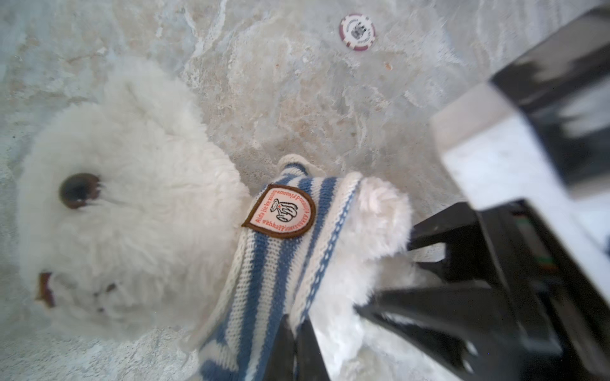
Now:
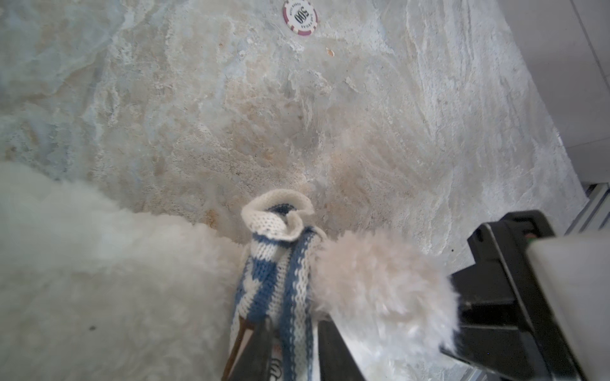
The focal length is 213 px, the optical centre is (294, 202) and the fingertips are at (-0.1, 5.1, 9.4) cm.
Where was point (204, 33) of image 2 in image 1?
[263, 55]
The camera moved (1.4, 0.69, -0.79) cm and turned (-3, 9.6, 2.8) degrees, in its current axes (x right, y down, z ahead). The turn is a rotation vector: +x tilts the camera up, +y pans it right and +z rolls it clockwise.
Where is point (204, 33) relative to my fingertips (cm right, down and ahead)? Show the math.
Match in image 1: (263, 55)
Lens distortion: small
Without the rotation = (263, 55) rotated by (3, -9.6, -2.8) degrees = (215, 34)
Parallax in x = 215 − 204 = 11 px
Pixels from centre = 215 − 294 = -79 px
Depth = (focal length × move right − pixels from centre × move ahead) ÷ parallax = (213 × 1.4 − (-79) × (-0.79)) ÷ 11 = (298.2 − 62.41) ÷ 11 = 235.79 ÷ 11 = 21.4 cm
Right of the camera ≈ -9.0 cm
Down from the camera ≈ -15.9 cm
From the fingertips = (right, down, depth) − fingertips = (-9.0, -15.9, 21.4) − (-0.1, 5.1, 9.4) = (-8.9, -21.0, 12.0) cm
Between the fingers? no
